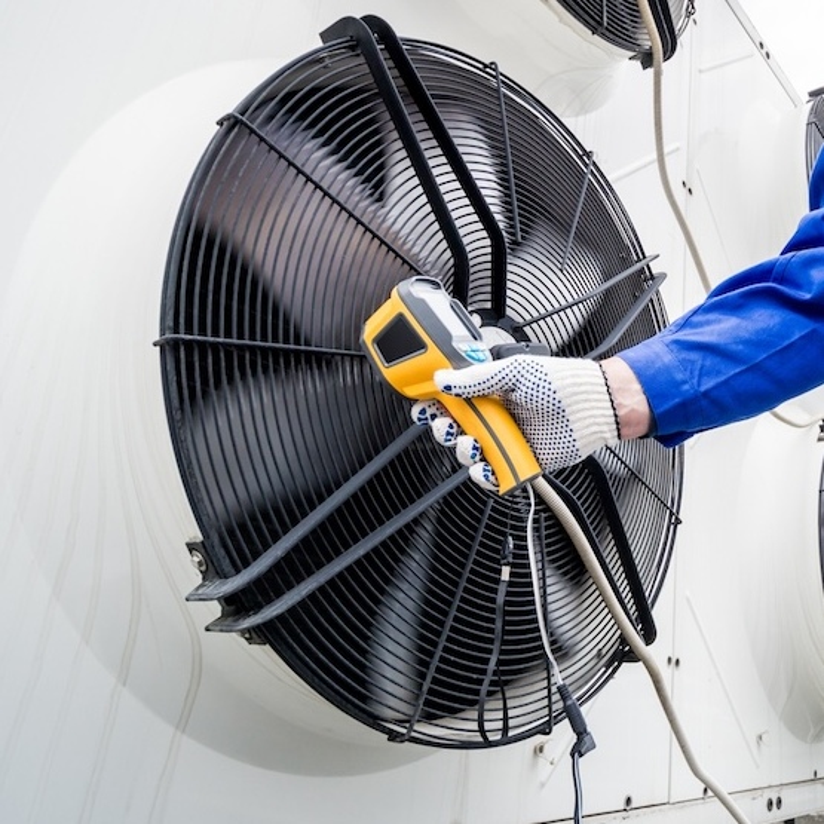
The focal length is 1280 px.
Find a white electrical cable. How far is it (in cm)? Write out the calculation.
Pixel: (539, 591)
Edges: (527, 484), (556, 683)
Apparent span = sqrt((556 - 527)**2 + (683 - 484)**2) = 201 px
Actual span ~ 20.3 cm
Depth = focal length * actual span / apparent span = 1280 * 20.3 / 201 = 129.3 cm
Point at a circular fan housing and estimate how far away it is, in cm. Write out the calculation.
Pixel: (351, 446)
Edges: (351, 24), (452, 743)
Apparent span = sqrt((452 - 351)**2 + (743 - 24)**2) = 726 px
Actual span ~ 76.4 cm
Depth = focal length * actual span / apparent span = 1280 * 76.4 / 726 = 134.7 cm
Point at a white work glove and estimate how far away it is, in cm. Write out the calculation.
Pixel: (535, 406)
Edges: (413, 409), (613, 409)
Apparent span = 613 - 413 = 200 px
Actual span ~ 19.5 cm
Depth = focal length * actual span / apparent span = 1280 * 19.5 / 200 = 124.8 cm
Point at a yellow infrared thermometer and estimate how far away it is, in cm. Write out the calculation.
Pixel: (440, 346)
Edges: (391, 294), (527, 480)
Apparent span = sqrt((527 - 391)**2 + (480 - 294)**2) = 230 px
Actual span ~ 22.2 cm
Depth = focal length * actual span / apparent span = 1280 * 22.2 / 230 = 123.5 cm
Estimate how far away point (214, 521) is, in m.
1.184
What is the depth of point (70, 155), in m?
1.307
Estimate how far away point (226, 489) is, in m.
1.201
